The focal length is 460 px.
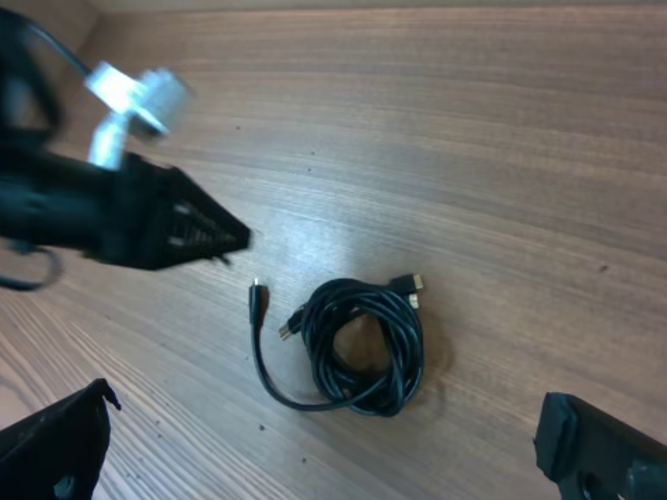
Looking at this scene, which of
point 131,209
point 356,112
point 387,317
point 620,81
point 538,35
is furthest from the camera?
point 356,112

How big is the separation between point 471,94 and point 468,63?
0.040 m

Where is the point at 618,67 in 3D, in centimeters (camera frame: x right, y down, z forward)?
(24.7, -15.8, 39.0)

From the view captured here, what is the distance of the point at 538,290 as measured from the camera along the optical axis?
0.352 meters

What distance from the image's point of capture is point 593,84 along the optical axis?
0.394 meters

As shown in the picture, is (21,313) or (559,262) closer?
(559,262)

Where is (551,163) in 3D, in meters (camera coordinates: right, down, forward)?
(0.185, -0.074, 0.385)

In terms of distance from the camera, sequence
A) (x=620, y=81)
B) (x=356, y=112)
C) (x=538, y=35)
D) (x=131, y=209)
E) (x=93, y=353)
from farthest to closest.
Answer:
(x=93, y=353), (x=356, y=112), (x=538, y=35), (x=620, y=81), (x=131, y=209)

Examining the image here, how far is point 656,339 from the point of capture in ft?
1.011

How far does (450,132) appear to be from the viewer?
43.8 cm

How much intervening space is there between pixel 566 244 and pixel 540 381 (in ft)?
0.356

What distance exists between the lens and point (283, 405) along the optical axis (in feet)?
1.331

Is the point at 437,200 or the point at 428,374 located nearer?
the point at 428,374

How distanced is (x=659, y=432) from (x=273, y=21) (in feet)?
2.042

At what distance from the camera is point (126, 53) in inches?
30.49

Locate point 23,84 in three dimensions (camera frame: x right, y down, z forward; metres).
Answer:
(-0.165, -0.088, 0.237)

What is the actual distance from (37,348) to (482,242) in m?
0.562

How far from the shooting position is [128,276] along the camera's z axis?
1.829 ft

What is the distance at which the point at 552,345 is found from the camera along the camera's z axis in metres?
0.334

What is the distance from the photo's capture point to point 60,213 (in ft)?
0.829

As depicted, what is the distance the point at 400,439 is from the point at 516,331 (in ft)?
0.403

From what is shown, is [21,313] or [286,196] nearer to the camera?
[286,196]

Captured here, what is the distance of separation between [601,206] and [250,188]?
0.352 metres
